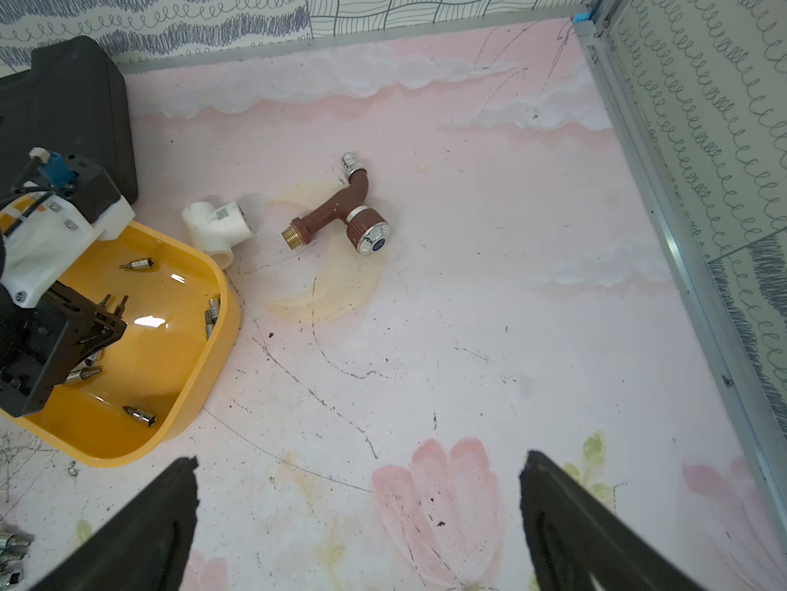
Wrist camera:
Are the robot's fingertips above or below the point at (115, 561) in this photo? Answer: Above.
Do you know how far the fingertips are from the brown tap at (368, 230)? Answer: Approximately 0.242 meters.
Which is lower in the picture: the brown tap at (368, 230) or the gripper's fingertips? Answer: The gripper's fingertips.
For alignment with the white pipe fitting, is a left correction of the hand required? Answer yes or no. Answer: Yes.
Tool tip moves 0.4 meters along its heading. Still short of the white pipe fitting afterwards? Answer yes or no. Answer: No.
